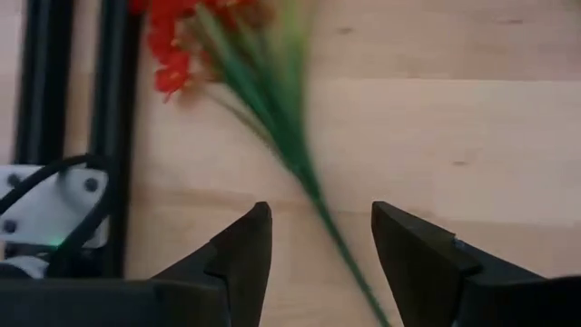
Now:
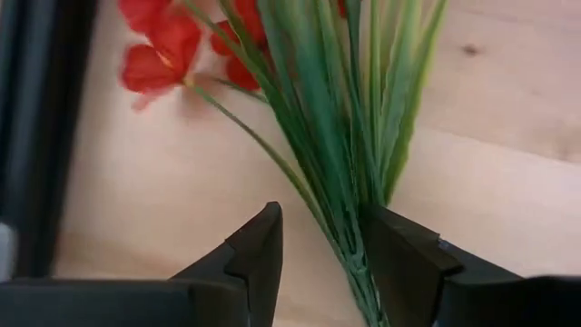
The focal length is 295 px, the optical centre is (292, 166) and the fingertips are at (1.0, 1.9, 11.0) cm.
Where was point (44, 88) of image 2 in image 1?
[120, 89]
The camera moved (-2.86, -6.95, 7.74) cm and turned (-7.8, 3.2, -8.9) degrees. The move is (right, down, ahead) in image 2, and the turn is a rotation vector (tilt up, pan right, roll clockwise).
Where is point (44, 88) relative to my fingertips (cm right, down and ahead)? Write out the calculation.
Match in image 1: (120, 89)
Lens distortion: small
Corrected for the turn = (120, 89) rotated by (7.8, -3.2, 8.9) degrees = (106, 11)
Disparity in y = 11 - 88 = -77 px
Pixels from centre = 11 - 166 = -155 px
Depth = (focal length × move down - pixels from centre × move ahead) / disparity = (295 × (-6.95) - (-155) × 7.74) / (-77) = (-2050.25 - (-1199.7)) / (-77) = -850.55 / (-77) = 11.0 cm
Right of the camera ≈ -9.4 cm
Down from the camera ≈ -2.9 cm
Offset = (right, down, depth) - fingertips = (-9.4, -2.9, 11.0) - (1.0, 1.9, 11.0) = (-10.4, -4.8, 0.0) cm
Between the fingers? no
